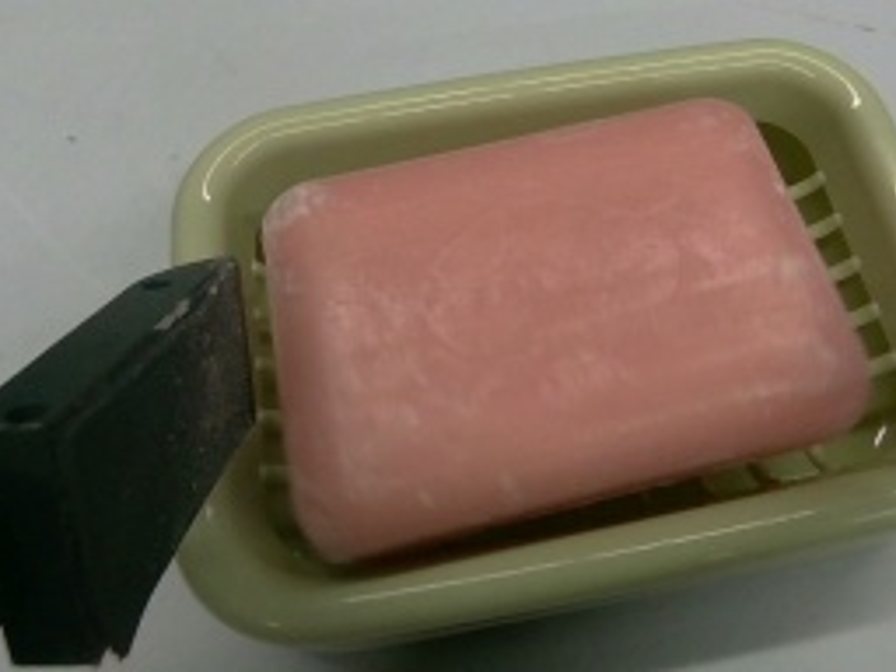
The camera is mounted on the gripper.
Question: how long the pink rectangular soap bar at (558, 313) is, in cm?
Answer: 7.5 cm

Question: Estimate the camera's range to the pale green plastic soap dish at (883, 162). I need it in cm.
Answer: 12.5 cm

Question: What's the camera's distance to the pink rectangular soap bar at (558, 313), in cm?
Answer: 10.0 cm

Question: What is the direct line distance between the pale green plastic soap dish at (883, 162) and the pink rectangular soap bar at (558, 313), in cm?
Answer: 6.6 cm

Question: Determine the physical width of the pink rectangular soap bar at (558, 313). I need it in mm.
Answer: 51 mm

